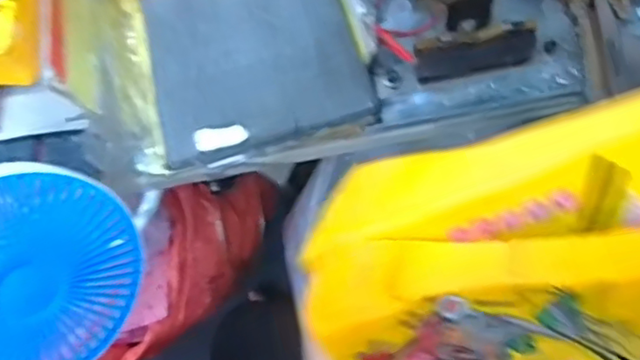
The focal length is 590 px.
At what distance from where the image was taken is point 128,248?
0.49 m

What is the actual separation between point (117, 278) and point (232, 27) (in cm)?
22.6

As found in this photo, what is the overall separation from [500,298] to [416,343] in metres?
0.05

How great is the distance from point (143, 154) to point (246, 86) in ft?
0.32

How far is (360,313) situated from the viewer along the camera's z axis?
0.856 ft

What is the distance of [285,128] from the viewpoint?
478 millimetres

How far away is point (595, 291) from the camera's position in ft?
0.75

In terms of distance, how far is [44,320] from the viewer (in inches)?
17.89

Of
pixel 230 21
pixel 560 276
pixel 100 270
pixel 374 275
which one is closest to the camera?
pixel 560 276

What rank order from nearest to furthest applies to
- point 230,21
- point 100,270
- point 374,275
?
point 374,275 → point 100,270 → point 230,21

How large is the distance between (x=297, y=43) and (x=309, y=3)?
1.59 inches

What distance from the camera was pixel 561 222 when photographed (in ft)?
0.83

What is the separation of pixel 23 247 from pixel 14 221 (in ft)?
0.07

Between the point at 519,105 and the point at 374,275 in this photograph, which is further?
the point at 519,105

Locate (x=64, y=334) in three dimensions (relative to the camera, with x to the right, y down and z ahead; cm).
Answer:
(-18.2, 11.2, 46.5)

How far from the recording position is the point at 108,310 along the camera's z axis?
48.7 centimetres

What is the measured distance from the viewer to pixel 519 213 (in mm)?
256

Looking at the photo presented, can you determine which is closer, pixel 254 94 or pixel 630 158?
pixel 630 158

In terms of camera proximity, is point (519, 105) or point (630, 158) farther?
point (519, 105)

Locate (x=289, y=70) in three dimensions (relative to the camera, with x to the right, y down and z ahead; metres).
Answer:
(-0.023, -0.092, 0.499)

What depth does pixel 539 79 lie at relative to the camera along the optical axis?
0.49m

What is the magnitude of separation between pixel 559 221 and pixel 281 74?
0.989 ft

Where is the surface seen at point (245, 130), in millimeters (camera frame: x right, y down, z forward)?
(-57, -40, 482)
